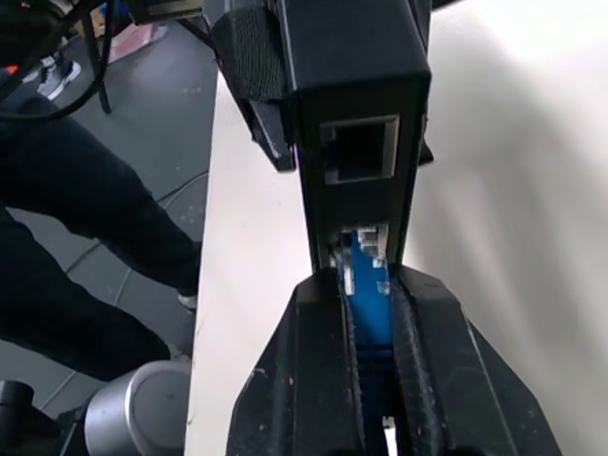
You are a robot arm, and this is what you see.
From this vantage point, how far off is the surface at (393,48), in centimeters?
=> 7.0 centimeters
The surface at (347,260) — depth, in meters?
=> 0.089 meters
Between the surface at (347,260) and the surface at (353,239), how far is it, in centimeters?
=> 0.4 centimeters
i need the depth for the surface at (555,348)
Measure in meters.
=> 0.157 meters
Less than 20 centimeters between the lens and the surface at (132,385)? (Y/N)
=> N
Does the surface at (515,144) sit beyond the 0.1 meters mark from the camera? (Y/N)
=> Y
